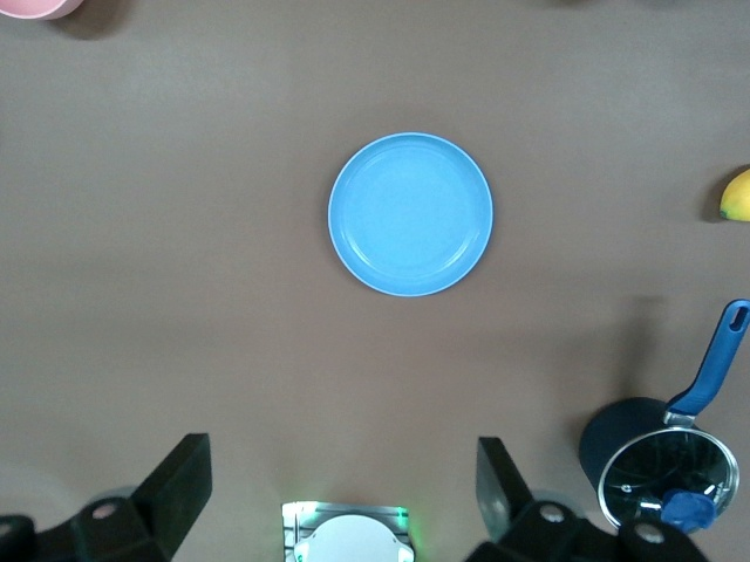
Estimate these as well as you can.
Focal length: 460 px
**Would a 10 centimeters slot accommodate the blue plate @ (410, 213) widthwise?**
no

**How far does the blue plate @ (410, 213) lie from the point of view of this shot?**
55.7 centimeters

